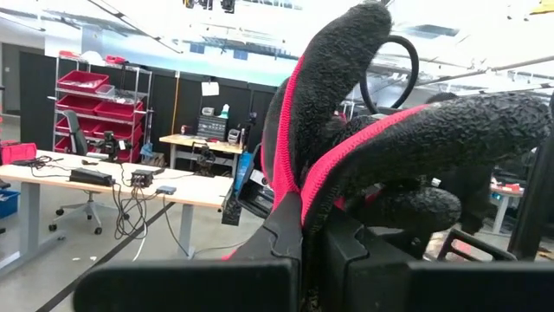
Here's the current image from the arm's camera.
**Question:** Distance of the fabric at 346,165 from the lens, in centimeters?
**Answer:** 8.7 centimeters.

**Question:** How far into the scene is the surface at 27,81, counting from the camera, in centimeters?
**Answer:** 419.5 centimeters.

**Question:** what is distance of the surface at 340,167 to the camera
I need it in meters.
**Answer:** 0.087 meters.

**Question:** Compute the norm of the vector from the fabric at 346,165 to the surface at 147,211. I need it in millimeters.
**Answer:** 3582 millimeters.

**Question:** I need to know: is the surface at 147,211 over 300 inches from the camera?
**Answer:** Nope.

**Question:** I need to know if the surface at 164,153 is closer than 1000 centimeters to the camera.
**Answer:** Yep.

